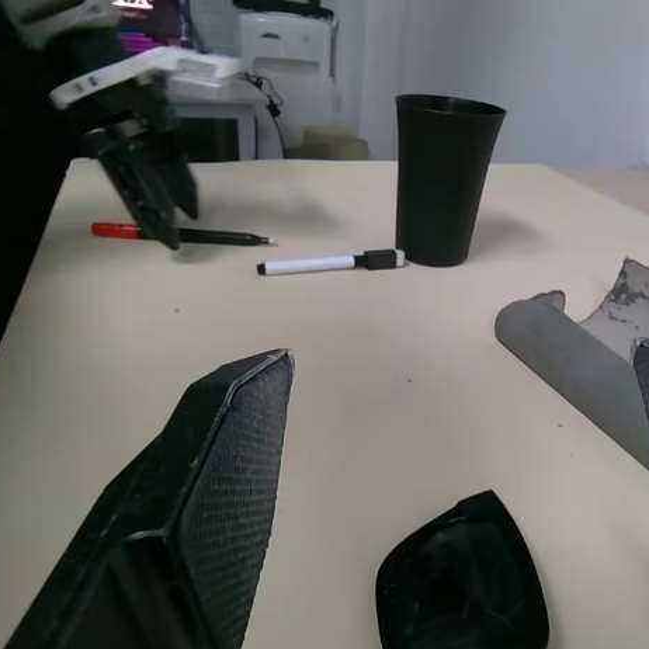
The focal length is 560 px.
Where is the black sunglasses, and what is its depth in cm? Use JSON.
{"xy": [464, 585], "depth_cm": 17.9}
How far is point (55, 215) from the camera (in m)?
0.457
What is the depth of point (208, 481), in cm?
6.5
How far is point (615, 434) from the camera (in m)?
0.273
